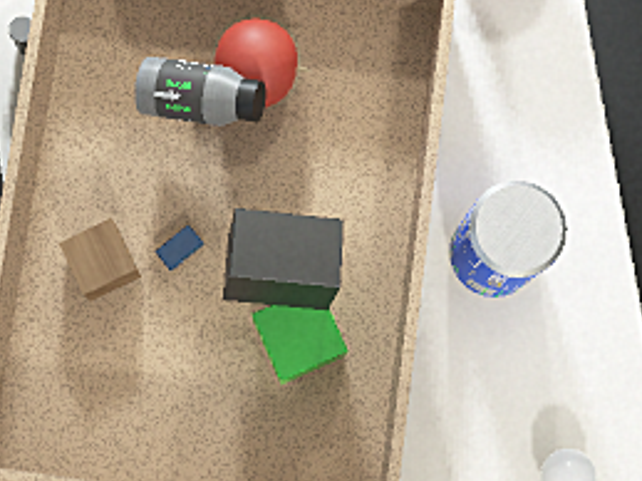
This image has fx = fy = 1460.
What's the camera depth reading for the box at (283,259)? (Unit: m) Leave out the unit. 0.978
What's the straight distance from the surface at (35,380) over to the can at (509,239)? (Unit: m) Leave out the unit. 0.364
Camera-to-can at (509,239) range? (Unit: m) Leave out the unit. 0.976
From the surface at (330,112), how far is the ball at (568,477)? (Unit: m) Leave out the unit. 0.321
